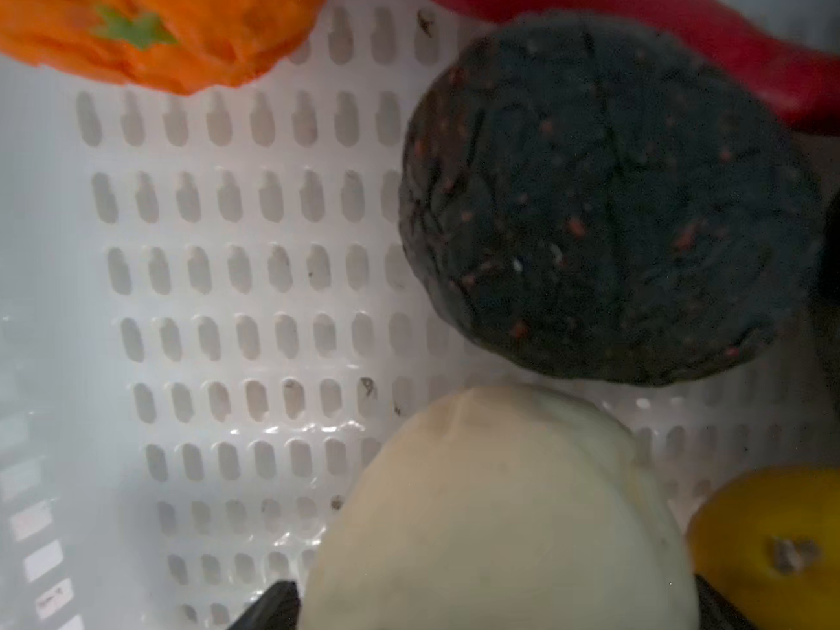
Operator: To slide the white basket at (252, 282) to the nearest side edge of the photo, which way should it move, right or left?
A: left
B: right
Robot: A
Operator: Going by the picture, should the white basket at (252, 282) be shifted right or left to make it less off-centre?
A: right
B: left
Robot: A
